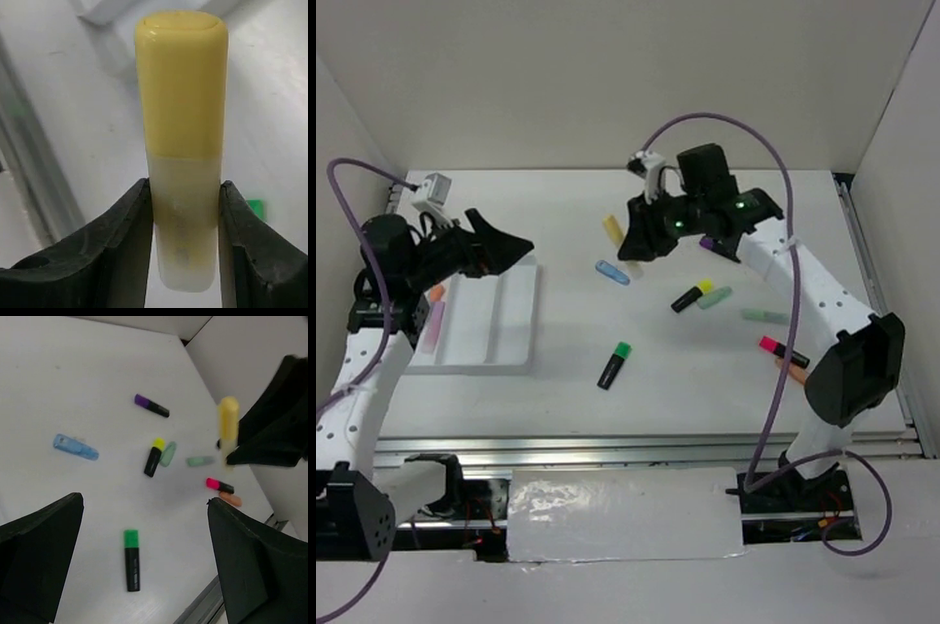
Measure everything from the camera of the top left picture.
need width of the yellow highlighter seen at <179, 100>
Measure in centimeters. Round it.
Answer:
2 centimeters
What depth would a depth sensor at the camera report for the yellow highlighter seen at <179, 100>, in centimeters? Round it.
Answer:
11 centimeters
